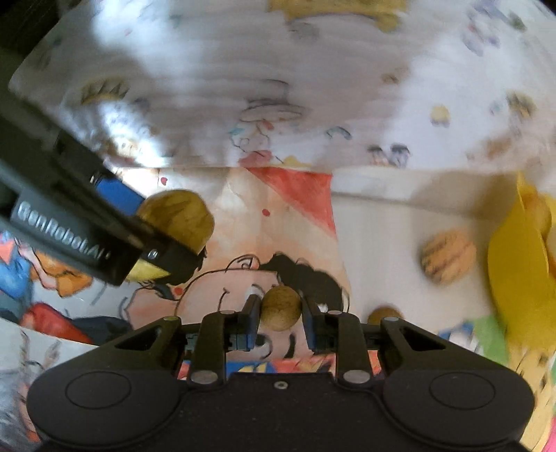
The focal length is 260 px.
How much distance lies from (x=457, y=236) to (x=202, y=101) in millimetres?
219

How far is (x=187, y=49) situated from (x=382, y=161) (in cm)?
15.3

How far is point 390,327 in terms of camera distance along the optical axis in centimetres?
8.0

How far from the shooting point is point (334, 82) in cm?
11.7

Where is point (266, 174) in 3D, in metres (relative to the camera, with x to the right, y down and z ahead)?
(-0.013, -0.057, 0.220)

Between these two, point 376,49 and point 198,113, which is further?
point 198,113

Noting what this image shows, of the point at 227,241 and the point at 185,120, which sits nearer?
the point at 185,120

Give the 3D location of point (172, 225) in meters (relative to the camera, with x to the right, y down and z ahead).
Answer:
(-0.063, -0.009, 0.141)

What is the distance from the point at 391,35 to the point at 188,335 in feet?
0.529

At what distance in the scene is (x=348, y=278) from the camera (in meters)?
0.197

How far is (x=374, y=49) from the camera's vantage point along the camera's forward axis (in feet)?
0.321

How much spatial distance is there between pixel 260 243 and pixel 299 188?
0.062 m

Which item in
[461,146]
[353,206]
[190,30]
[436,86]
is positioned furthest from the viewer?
[353,206]

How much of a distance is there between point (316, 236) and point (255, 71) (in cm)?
13.8

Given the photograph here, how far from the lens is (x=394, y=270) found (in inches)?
8.28

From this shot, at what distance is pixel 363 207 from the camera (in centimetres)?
24.3

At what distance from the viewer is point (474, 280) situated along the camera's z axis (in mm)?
220

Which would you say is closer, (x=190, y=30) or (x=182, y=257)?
(x=190, y=30)

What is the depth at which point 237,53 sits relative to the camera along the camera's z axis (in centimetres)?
9.9

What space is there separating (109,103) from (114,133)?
2.3cm

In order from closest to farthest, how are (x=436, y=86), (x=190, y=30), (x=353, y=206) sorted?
(x=190, y=30) < (x=436, y=86) < (x=353, y=206)

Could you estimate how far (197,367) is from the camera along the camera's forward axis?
59 mm

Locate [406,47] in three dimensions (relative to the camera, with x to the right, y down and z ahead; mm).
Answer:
(66, -101, 96)
